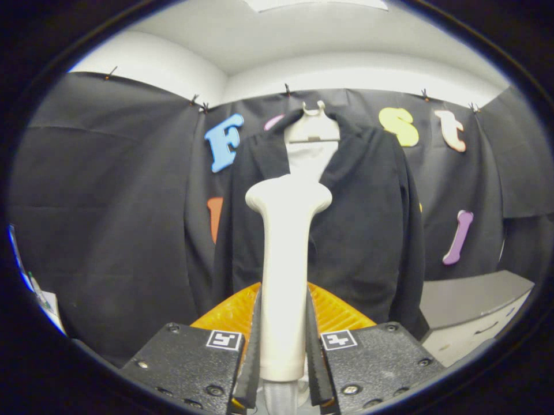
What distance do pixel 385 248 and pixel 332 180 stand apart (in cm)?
17.7

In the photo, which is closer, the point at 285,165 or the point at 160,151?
the point at 285,165

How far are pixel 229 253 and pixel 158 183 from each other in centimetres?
63.1

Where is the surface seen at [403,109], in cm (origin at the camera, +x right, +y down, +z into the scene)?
(64.8, -59.2, 65.7)

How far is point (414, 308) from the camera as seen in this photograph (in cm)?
24.0

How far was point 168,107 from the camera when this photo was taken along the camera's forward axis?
0.77m

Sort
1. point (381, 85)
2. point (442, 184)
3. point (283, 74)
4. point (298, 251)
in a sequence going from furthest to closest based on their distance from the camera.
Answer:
1. point (283, 74)
2. point (381, 85)
3. point (442, 184)
4. point (298, 251)

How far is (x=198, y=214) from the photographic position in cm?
90.2

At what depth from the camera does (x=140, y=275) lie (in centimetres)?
58.3

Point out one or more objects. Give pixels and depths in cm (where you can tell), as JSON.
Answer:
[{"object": "cabinet", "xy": [465, 310]}, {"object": "garment steamer", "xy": [285, 259], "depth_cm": 12.8}, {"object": "shirt", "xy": [310, 158], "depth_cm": 38.3}, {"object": "hanger", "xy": [313, 127]}, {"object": "booth wall", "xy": [108, 202]}, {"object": "black jacket", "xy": [362, 230], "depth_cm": 30.8}]

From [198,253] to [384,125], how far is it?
1.18 m

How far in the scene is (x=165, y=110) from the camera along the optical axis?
751mm

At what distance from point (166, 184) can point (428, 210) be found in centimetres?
122.5

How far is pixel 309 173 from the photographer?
0.38 m

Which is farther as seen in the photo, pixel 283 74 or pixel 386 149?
pixel 283 74

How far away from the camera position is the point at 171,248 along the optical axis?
2.540 ft

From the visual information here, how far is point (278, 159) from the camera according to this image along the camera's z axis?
38.2cm

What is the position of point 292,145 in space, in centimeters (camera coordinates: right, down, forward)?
(3.5, -16.2, 40.1)
